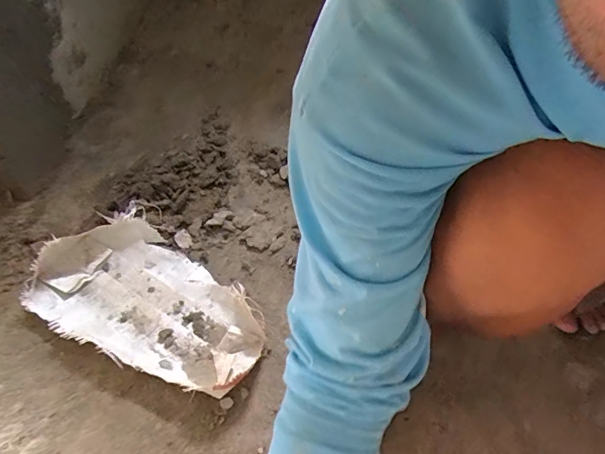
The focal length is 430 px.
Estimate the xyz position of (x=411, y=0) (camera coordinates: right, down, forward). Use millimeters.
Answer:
(50, -103, 195)

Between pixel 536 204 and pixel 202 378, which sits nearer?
pixel 536 204

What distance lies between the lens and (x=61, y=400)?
0.597m

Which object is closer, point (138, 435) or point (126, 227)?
point (138, 435)

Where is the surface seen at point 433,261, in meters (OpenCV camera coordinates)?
(0.089, 0.024, 0.293)

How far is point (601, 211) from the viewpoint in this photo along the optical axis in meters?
0.222

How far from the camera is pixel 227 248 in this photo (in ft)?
2.583

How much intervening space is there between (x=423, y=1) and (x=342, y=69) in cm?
4.7

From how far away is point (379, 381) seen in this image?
1.102 ft

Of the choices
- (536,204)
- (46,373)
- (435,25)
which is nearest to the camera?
(435,25)

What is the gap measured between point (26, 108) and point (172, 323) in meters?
0.567

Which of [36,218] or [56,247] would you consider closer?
[56,247]

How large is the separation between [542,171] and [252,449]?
1.630ft

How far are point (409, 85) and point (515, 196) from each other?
0.088m

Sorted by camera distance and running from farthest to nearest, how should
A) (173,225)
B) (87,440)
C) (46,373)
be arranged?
(173,225), (46,373), (87,440)

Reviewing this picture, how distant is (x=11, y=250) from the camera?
774mm

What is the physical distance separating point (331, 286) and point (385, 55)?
6.43 inches

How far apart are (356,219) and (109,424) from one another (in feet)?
1.647

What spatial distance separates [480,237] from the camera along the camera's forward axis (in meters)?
0.252

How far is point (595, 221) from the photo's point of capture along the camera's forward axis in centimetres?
22.4

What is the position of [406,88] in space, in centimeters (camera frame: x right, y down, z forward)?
(5.1, -6.8, 21.0)

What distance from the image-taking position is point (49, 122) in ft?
3.097

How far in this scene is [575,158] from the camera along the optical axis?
0.223 metres
